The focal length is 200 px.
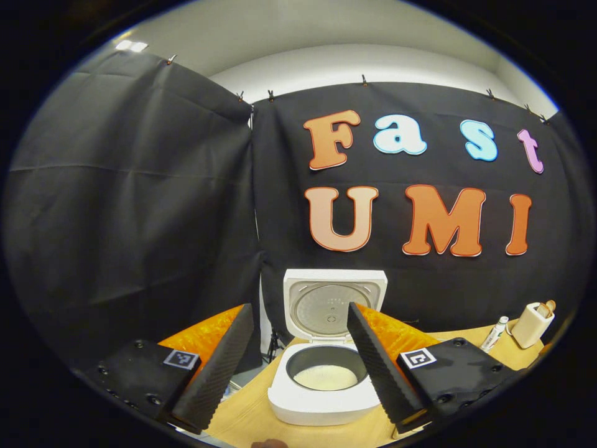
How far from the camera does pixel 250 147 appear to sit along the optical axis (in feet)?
3.287

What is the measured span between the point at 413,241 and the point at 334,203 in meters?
0.385

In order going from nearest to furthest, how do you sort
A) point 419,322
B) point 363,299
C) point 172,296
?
point 363,299 → point 172,296 → point 419,322

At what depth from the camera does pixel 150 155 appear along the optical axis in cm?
47.8

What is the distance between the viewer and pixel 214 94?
70.5cm

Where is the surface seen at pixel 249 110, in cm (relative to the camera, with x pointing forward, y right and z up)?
(97.3, -29.3, 76.6)

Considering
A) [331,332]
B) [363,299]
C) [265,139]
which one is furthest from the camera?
[265,139]

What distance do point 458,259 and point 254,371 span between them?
1.467m

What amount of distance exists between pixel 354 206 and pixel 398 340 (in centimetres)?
76.3

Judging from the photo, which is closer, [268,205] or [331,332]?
[331,332]

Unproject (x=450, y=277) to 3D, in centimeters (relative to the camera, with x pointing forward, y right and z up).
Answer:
(62.3, 63.7, -25.3)

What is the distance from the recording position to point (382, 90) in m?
0.706

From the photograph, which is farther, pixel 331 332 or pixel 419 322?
pixel 419 322

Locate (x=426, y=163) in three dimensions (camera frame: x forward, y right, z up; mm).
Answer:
(660, 531, 281)

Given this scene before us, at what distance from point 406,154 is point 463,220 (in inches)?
15.59

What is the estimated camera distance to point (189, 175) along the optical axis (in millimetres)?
644

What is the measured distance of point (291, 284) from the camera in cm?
41.7

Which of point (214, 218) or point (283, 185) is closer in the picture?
point (214, 218)

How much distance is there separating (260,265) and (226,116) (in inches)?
35.72

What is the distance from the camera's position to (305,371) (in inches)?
16.59

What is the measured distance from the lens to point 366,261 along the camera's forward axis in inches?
31.47

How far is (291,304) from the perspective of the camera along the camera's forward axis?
17.36 inches

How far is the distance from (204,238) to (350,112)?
915mm
